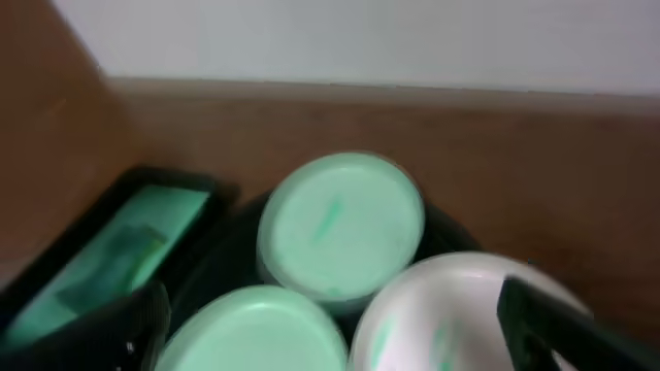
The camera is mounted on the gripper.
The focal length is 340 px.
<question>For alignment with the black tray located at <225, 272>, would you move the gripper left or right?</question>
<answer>Left</answer>
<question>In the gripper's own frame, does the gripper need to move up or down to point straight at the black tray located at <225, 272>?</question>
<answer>Down</answer>
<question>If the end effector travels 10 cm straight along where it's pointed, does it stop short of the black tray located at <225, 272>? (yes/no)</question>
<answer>Yes</answer>
